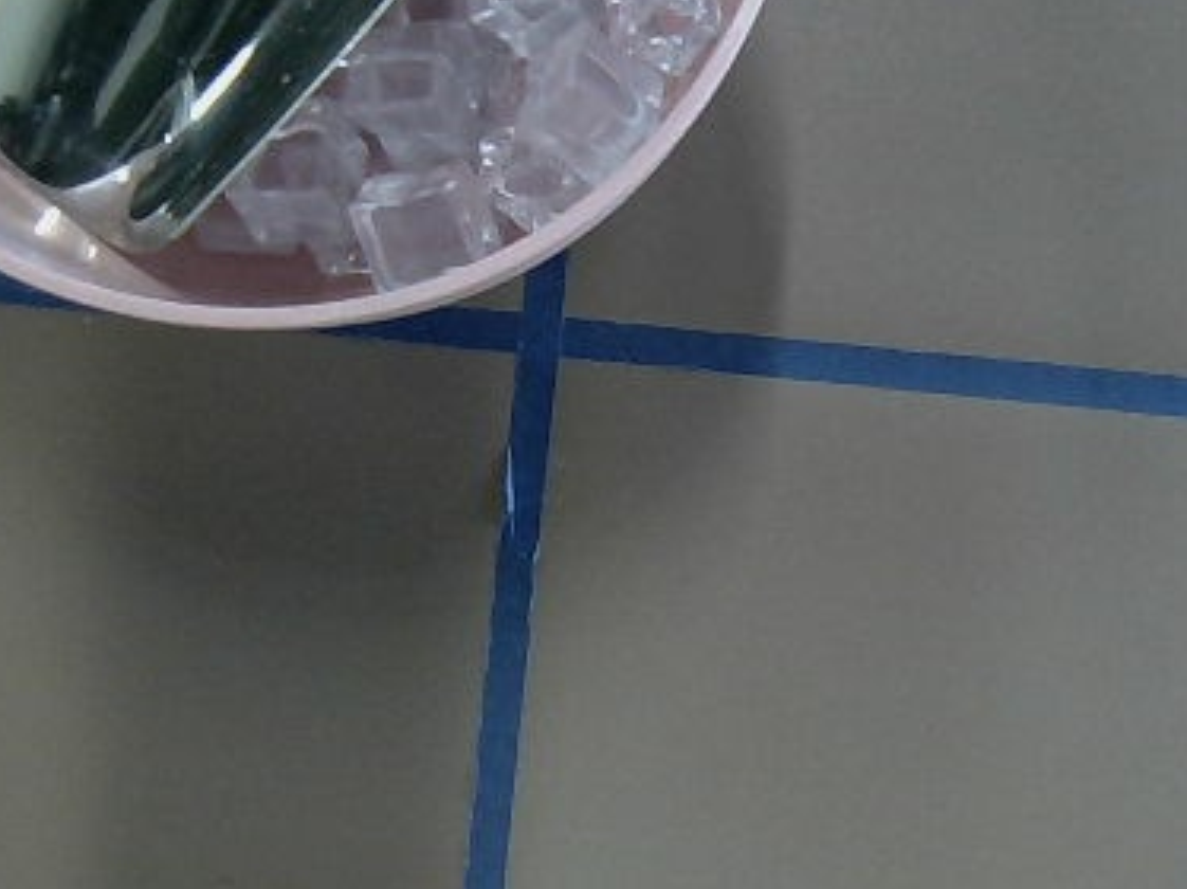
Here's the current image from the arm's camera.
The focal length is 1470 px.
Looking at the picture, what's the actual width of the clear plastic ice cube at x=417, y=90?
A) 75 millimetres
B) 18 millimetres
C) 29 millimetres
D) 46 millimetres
C
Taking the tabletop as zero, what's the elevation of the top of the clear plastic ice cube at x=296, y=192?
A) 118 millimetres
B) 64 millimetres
B
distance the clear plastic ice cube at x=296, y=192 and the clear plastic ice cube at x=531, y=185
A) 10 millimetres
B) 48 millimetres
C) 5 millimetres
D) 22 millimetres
B
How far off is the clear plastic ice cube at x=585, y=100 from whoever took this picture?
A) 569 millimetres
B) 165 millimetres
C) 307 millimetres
C
